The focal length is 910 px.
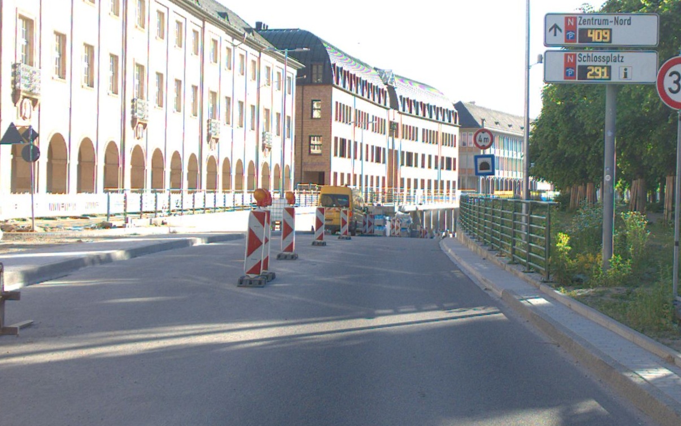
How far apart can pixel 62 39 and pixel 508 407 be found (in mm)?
40405

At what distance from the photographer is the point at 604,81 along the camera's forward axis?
14.2m

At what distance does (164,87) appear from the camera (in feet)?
188

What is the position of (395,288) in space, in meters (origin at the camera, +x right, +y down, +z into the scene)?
(0.92, 1.20, 15.17)

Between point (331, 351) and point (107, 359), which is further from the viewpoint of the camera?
point (331, 351)

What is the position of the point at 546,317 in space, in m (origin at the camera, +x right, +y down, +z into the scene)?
(2.46, 1.20, 10.81)

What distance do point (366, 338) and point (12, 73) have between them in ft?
104

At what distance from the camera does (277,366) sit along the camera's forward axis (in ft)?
26.8

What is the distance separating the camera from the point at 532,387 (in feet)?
24.4

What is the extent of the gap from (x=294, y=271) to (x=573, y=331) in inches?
352

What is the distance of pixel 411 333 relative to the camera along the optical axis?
33.9 ft

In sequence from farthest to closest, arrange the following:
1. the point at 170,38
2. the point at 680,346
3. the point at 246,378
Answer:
the point at 170,38
the point at 680,346
the point at 246,378

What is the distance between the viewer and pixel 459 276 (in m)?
18.0

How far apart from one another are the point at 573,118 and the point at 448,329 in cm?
3012

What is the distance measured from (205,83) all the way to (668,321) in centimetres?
5772

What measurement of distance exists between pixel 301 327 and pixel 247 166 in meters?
65.5

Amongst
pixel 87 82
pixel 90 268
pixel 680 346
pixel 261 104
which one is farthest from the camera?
pixel 261 104

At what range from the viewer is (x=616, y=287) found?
13691mm

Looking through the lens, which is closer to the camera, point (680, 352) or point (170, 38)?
point (680, 352)

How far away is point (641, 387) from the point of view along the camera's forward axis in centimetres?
697

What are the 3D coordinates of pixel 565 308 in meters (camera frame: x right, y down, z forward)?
(2.94, 1.19, 11.78)

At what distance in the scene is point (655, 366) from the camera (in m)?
7.62
